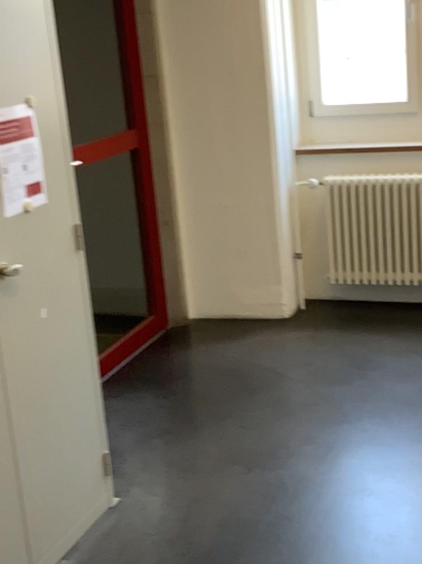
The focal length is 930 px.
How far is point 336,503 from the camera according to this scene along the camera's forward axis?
3071 millimetres

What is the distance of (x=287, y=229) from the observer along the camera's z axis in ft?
16.3

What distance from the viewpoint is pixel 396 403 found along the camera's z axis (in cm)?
378

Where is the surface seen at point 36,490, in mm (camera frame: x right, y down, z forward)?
(-527, 630, 2876)

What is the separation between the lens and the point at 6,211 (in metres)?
2.68

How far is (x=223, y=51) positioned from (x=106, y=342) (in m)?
1.58

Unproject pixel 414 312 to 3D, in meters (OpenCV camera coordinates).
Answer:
(1.06, 0.16, 4.82)

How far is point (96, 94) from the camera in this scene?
5.00 metres

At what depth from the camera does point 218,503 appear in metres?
3.15

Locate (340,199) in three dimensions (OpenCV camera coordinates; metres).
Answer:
(0.69, -0.44, 4.91)

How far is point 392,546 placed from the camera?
2790mm

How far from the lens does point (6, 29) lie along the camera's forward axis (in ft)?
8.61

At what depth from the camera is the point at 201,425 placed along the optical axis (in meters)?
3.75

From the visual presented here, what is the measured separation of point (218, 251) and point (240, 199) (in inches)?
12.1
